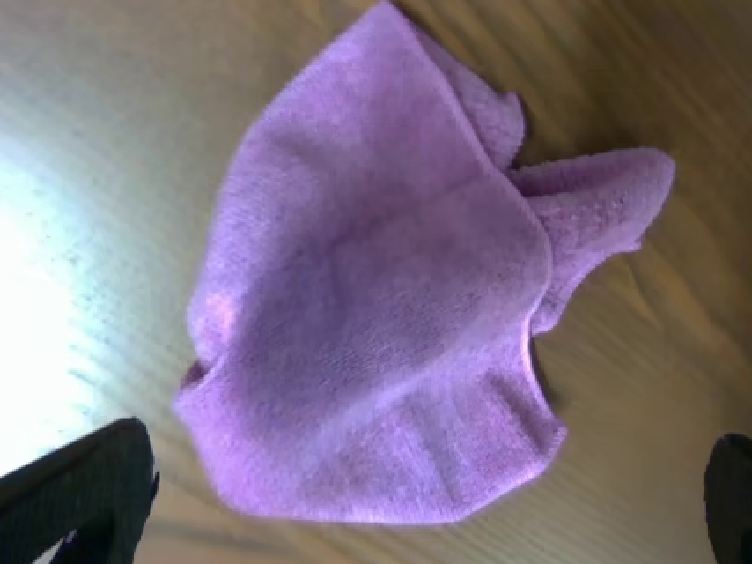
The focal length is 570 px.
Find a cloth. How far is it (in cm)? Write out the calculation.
Location: (402, 252)
Edges: (306, 519), (487, 89)
Size in the image = √((487 - 306)² + (519 - 89)²) = 467 px
Physical size ≈ 18.4 cm
Depth = focal length × physical size / size in the image = 570 × 18.4 / 467 = 22.5 cm
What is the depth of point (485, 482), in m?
0.254
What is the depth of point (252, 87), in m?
0.202
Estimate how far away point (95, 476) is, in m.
0.080
